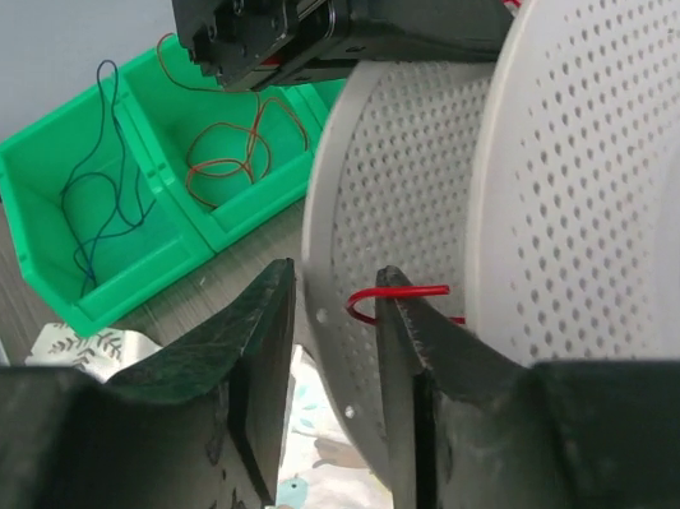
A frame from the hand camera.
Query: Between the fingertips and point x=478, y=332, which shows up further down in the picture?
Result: point x=478, y=332
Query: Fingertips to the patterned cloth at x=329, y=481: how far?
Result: 9.6 inches
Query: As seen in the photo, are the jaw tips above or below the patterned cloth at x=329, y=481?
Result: above
